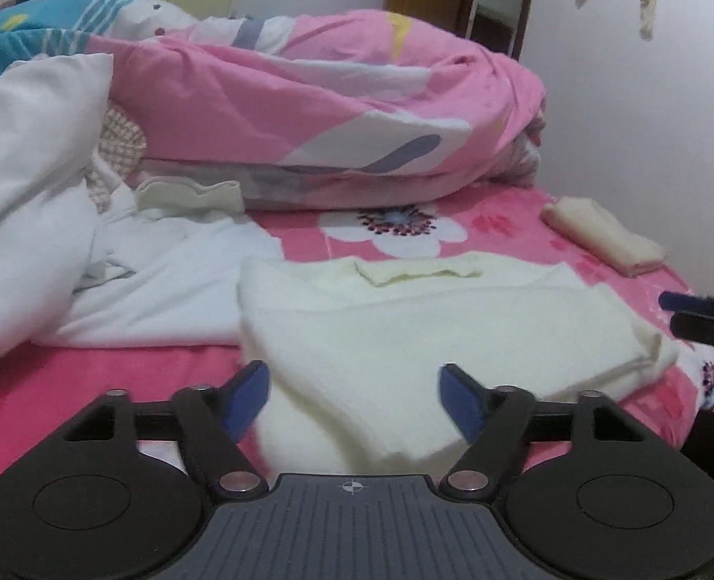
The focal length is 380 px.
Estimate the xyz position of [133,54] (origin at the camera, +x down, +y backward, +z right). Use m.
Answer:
(-0.285, -0.347, -0.271)

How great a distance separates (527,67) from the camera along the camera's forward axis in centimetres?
180.6

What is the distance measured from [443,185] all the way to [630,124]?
4.461 feet

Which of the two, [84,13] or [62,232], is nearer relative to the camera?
[62,232]

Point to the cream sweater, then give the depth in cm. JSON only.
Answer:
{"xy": [429, 320], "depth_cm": 28.0}

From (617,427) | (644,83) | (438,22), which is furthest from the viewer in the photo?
(438,22)

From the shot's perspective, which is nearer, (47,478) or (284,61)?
(47,478)

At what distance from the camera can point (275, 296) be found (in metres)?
0.287

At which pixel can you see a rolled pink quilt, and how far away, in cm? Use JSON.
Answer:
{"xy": [331, 109], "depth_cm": 43.7}

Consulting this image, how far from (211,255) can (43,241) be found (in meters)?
0.170

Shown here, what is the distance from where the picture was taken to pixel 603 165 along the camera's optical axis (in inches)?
57.57

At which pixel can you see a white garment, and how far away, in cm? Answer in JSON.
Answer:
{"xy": [171, 290], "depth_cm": 29.9}

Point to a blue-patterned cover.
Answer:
(2, 53)

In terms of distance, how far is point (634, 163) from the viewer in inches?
51.54

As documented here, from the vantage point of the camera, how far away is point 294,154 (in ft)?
1.496

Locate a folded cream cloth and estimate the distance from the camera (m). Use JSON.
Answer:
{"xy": [605, 238], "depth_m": 0.644}

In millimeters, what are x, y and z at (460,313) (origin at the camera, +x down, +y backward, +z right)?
(18, -295, 81)

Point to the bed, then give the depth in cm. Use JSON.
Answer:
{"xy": [69, 383], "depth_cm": 21.2}

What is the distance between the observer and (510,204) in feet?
2.635

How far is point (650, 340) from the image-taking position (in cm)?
30.8

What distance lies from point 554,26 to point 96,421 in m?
2.370

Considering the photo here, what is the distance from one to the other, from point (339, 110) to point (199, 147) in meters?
0.178

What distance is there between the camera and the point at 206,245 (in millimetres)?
385
